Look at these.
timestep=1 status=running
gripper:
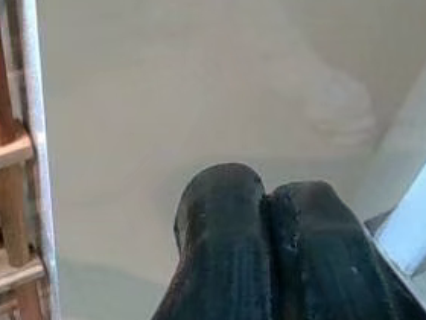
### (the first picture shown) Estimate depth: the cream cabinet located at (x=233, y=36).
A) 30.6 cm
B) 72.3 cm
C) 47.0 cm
C) 47.0 cm

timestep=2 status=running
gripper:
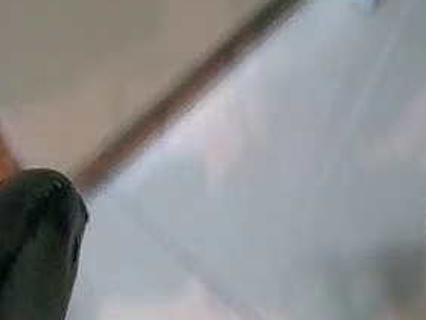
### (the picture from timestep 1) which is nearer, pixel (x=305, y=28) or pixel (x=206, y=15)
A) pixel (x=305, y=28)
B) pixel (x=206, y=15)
B) pixel (x=206, y=15)

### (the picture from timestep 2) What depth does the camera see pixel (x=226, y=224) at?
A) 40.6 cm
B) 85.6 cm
B) 85.6 cm

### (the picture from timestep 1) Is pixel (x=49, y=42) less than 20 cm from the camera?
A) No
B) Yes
A) No

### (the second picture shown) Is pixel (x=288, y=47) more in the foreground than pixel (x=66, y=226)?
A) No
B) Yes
A) No

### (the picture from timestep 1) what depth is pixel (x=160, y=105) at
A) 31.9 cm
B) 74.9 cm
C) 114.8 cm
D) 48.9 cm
D) 48.9 cm

